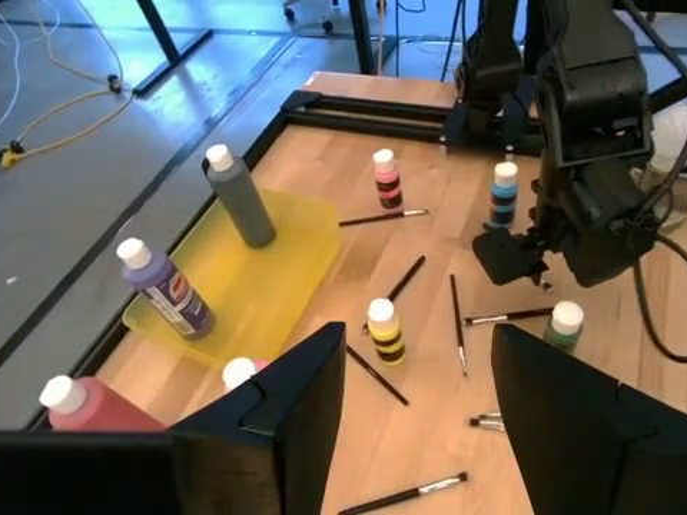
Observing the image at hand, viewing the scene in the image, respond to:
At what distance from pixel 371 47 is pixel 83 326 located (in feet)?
6.086

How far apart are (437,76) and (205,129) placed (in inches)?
50.00

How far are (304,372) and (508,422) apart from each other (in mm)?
46

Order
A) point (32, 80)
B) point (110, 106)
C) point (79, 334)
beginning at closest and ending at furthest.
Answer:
point (79, 334), point (110, 106), point (32, 80)

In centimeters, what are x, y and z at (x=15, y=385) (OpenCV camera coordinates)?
(-115.6, 45.3, 169.9)

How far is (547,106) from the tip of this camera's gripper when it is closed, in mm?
318

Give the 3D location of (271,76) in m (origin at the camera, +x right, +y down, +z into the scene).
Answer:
(-0.420, -1.066, 2.765)

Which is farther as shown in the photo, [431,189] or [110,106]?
[110,106]

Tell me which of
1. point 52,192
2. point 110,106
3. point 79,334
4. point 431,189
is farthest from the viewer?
point 110,106

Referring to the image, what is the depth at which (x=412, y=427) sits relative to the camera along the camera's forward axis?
0.487 m

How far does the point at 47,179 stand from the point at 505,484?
272.3 cm

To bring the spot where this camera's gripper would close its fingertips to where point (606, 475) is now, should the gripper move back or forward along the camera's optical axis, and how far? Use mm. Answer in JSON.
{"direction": "back", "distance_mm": 49}

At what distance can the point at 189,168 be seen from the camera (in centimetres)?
232.7

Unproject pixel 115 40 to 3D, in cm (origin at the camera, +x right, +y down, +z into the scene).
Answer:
(-163.3, -155.9, 343.7)

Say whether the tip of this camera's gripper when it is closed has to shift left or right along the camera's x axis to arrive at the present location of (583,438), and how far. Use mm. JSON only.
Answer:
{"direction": "right", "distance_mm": 17}

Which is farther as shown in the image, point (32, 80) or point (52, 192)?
point (32, 80)

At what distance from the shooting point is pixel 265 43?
9.986 ft

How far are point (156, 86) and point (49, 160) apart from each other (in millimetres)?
763

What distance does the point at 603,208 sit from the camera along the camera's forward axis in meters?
0.334

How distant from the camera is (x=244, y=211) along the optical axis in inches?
25.10

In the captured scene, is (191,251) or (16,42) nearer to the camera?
(191,251)

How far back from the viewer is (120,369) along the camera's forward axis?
23.98 inches

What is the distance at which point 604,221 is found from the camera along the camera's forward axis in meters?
0.332

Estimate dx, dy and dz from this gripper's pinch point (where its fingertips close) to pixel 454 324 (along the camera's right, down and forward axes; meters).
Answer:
(0.117, 0.060, 0.445)

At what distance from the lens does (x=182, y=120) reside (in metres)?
2.622

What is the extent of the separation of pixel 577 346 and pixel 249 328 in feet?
1.311

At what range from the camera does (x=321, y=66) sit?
2738 mm
